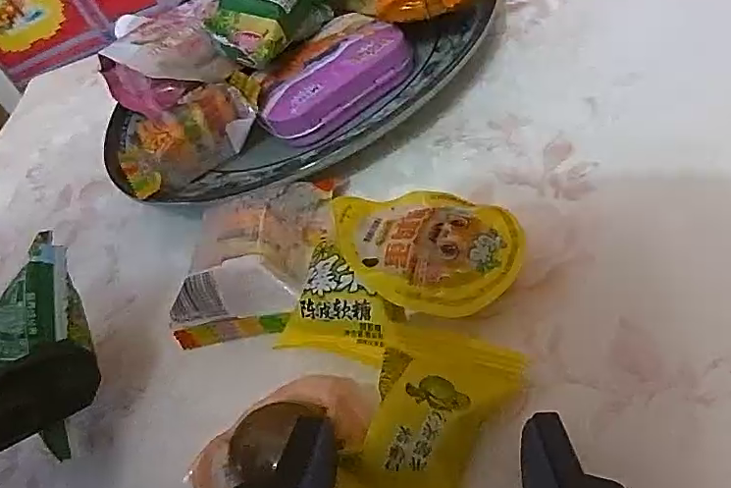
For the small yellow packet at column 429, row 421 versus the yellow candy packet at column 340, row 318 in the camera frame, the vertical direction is down.
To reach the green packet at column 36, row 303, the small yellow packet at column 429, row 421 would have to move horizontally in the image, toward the left.
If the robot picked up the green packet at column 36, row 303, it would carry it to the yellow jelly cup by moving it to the right in the frame.
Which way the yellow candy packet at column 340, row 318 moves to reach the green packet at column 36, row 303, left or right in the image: left.
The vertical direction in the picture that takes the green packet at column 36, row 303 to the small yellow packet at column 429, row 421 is down.
